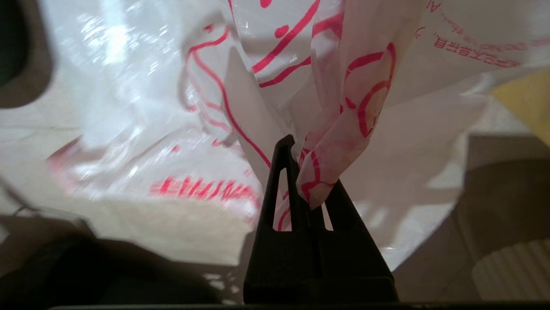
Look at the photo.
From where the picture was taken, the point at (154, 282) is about 22.3 inches away.
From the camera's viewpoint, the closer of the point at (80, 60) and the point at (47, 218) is the point at (80, 60).
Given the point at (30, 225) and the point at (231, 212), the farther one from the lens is the point at (30, 225).
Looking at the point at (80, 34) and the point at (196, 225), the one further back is the point at (196, 225).
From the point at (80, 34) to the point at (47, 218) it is 16.7 inches.
